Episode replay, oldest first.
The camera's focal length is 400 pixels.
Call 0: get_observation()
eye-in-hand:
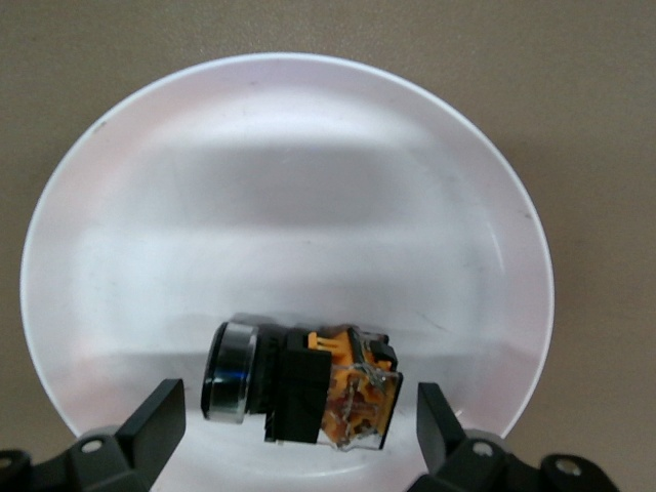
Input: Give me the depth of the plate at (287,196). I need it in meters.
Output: 0.144
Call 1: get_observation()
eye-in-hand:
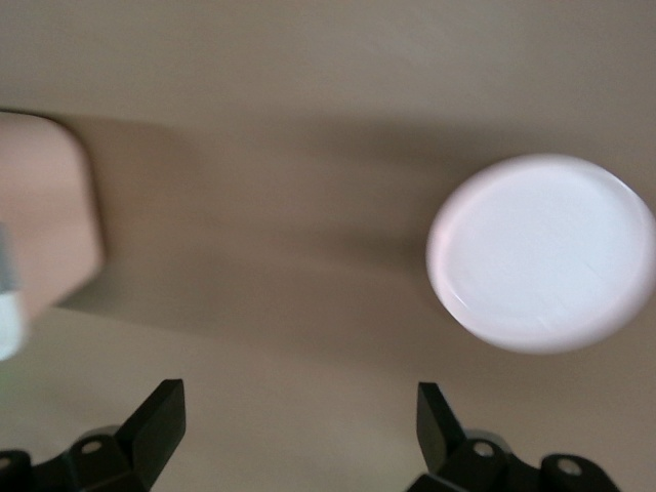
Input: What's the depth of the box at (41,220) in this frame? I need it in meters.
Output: 0.374
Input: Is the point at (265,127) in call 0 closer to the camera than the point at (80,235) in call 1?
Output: yep
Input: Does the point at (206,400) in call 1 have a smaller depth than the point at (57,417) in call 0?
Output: nope
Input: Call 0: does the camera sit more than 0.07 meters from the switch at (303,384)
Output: yep
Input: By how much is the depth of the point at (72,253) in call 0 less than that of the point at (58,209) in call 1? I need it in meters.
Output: 0.255
